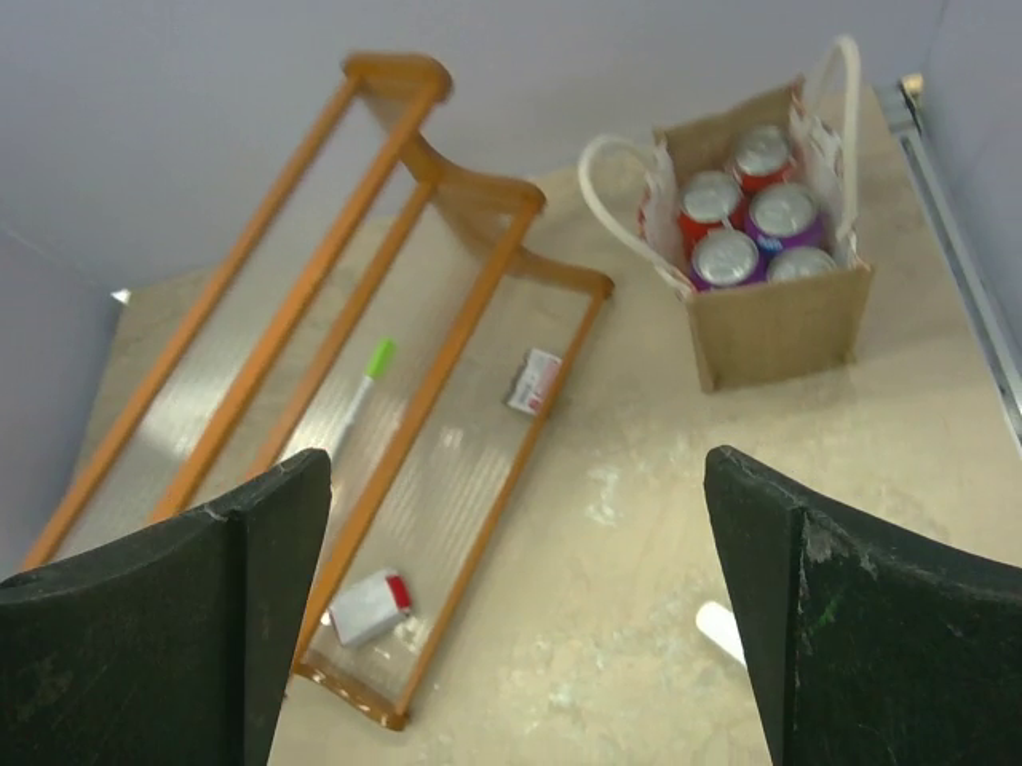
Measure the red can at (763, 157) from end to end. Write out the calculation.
True span ≈ 5.5 cm
Endpoints: (733, 170), (790, 146)
Apparent span = √((790 − 733)² + (170 − 146)²) = 62 px
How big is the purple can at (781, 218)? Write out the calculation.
True span ≈ 6.1 cm
Endpoints: (747, 226), (820, 210)
Apparent span = √((820 − 747)² + (226 − 210)²) = 75 px
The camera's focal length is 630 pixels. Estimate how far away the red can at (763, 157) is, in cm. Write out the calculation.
Distance from the camera = focal length × true span / apparent span = 630 × 5.5 / 62 = 55.9 cm
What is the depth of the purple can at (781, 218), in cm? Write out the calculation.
Distance from the camera = focal length × true span / apparent span = 630 × 6.1 / 75 = 51.2 cm
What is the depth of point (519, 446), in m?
0.66
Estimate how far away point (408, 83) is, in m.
0.50
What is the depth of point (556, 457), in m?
0.64
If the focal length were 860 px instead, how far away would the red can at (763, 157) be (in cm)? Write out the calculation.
Distance from the camera = focal length × true span / apparent span = 860 × 5.5 / 62 = 76.3 cm
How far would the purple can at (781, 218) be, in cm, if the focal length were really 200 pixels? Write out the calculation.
Distance from the camera = focal length × true span / apparent span = 200 × 6.1 / 75 = 16.3 cm
